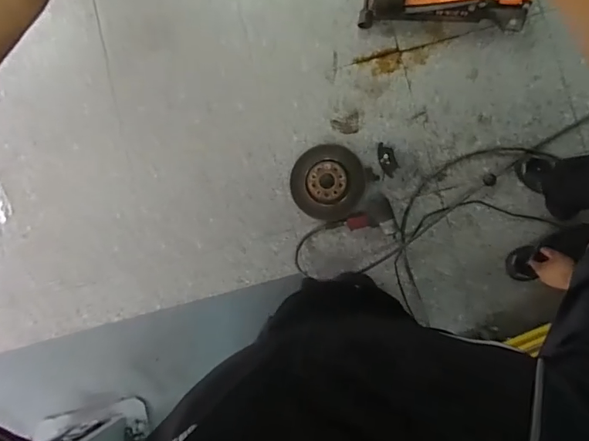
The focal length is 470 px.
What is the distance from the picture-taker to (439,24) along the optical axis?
1.78m

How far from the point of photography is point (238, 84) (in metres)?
1.84

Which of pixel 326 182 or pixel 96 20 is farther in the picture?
pixel 96 20

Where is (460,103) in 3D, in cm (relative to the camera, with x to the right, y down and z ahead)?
(64.5, -45.5, 177.0)

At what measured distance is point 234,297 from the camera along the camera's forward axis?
6.024ft

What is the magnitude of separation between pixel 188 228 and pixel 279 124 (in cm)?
54.1

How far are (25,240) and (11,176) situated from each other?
0.29 meters

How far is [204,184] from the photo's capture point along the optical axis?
6.079 feet

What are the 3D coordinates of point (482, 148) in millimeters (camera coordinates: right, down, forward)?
(723, -278, 1749)

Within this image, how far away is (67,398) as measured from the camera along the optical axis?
182.9cm

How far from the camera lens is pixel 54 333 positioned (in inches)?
73.11

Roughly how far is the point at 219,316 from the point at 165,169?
2.019 feet

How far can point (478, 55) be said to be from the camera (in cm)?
177.0

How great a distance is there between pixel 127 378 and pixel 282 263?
73.8 centimetres

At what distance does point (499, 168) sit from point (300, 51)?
89.8cm

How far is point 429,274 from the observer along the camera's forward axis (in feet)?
5.57

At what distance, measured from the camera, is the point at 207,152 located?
184.7cm

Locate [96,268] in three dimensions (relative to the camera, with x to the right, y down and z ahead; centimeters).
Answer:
(-77.0, 18.8, 187.6)

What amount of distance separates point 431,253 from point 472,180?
32.5cm
